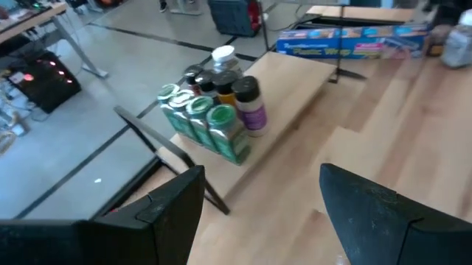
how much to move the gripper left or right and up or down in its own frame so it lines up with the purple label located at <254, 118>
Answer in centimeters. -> Right by 1.9 centimeters / down by 6.2 centimeters.
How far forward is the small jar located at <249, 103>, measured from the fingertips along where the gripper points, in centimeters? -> 29.6 centimeters.
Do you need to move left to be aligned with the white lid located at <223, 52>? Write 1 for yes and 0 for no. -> 1
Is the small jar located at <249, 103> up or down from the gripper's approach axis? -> Down.
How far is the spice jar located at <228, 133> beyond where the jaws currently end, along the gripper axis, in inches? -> 9.8 inches.
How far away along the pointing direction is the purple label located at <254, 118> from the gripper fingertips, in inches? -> 12.2 inches.
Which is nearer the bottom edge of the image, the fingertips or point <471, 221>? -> Point <471, 221>.
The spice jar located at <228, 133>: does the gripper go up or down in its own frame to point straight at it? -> Down.
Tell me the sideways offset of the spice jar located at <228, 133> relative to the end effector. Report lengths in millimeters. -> Left by 24 millimeters.
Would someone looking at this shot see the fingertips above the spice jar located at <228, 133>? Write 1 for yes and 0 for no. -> 0.
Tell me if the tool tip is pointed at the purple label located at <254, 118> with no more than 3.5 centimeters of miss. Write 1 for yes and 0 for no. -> 0
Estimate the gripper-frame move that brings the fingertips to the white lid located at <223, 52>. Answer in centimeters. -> Left by 4.0 centimeters / up by 4.6 centimeters / forward by 42.3 centimeters.
